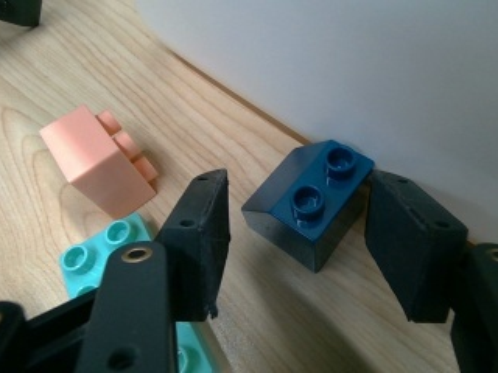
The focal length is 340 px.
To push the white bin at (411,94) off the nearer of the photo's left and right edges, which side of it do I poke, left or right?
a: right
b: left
b: left
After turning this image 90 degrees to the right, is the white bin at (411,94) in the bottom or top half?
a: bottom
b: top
a: bottom
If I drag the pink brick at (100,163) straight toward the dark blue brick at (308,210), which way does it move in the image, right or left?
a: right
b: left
a: right
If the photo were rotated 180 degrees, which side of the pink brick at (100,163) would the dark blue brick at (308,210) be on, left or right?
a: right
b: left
b: left
